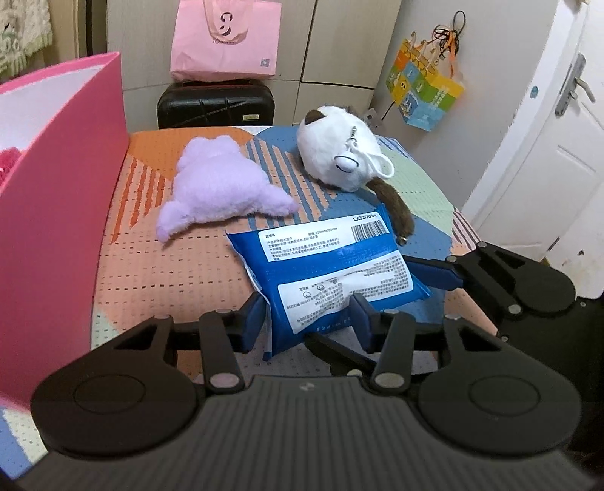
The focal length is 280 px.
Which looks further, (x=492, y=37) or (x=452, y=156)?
(x=452, y=156)

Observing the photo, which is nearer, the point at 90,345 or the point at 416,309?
the point at 90,345

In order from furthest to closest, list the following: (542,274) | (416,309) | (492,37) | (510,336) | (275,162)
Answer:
(492,37)
(275,162)
(416,309)
(542,274)
(510,336)

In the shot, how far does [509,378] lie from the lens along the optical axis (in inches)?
1.94

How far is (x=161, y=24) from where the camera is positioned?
0.607 meters

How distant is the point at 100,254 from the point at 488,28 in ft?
3.085

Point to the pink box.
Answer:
(57, 212)

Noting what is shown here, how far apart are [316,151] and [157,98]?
0.860 metres

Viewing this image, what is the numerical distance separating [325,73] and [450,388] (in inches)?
43.64

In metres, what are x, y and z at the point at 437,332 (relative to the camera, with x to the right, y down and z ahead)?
(0.046, 0.035, 0.086)

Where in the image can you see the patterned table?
(125,264)

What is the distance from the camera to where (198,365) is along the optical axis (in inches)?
5.41

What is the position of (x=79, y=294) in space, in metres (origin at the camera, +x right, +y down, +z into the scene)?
(-0.132, 0.036, 0.123)

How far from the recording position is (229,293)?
0.173 m

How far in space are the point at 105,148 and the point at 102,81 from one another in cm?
5.6

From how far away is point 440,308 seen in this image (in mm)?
194

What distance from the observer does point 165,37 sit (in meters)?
0.648

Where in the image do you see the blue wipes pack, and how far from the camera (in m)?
(325,272), 0.164 m

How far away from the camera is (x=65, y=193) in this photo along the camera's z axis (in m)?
0.114

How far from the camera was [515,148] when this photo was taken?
0.579 m
